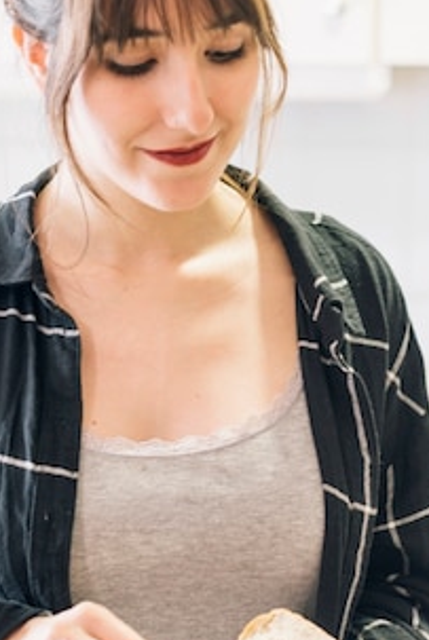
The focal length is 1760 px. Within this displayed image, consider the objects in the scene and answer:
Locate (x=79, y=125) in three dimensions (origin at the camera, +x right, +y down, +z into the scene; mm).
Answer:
(-109, -156, 1424)

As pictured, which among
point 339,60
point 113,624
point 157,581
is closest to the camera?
point 113,624

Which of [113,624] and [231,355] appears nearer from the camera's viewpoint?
[113,624]

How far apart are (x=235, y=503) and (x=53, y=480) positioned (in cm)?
15

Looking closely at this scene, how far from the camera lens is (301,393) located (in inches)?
58.2

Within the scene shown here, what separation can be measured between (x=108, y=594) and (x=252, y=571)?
0.12 m

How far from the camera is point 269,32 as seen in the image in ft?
4.60

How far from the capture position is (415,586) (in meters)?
1.50

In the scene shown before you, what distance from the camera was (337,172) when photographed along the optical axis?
3.04m

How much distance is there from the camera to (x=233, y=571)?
1.42 m

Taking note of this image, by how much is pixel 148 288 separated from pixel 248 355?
0.35ft

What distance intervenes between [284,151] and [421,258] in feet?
0.98

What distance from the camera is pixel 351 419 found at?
147 centimetres

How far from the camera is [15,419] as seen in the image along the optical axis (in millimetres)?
1426

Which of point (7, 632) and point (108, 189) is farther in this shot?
point (108, 189)

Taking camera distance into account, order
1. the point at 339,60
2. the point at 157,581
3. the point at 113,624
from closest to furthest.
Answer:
1. the point at 113,624
2. the point at 157,581
3. the point at 339,60

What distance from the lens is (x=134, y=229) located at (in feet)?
5.00

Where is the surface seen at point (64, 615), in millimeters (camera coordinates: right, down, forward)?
(-101, 200, 1177)

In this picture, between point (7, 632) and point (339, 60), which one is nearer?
point (7, 632)

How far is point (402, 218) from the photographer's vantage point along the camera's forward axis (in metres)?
3.04

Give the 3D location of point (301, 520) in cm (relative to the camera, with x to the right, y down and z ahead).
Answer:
(7, 16, 143)

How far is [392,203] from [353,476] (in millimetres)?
1630

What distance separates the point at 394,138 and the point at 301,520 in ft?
5.52
